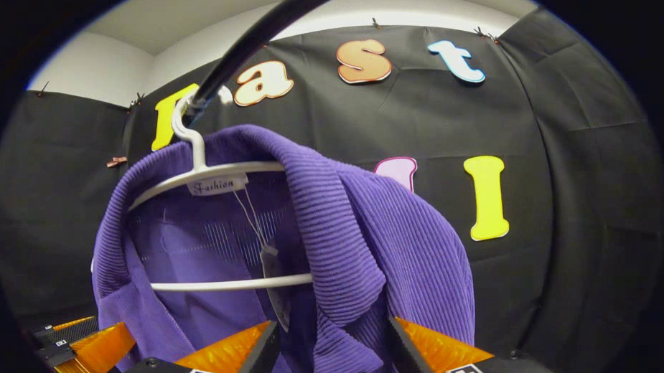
(1) In this image, which is closer: the spot at pixel <466, 131> or the spot at pixel <204, 145>?
Solution: The closer one is the spot at pixel <204, 145>.
(2) Kindly provide the distance between the spot at pixel <466, 131> and the spot at pixel <204, 145>. No need to be exact.
Solution: It's about 73 centimeters.
(3) How far is the spot at pixel <352, 203> from the spot at pixel <150, 298>? No need to be exact.
Solution: They're about 19 centimeters apart.
(4) What's the 3D distance the spot at pixel <179, 115> to the spot at pixel <207, 169>? No need to be exact.
Solution: Close to 7 centimeters.
(5) is the spot at pixel <352, 203> further away than 6 centimeters from cam
Solution: yes
(6) The spot at pixel <207, 169> is less than 6 centimeters from camera, true?
Solution: no
(7) Of the spot at pixel <179, 115> and the spot at pixel <150, 298>, which sits deeper in the scene?
Solution: The spot at pixel <179, 115> is more distant.
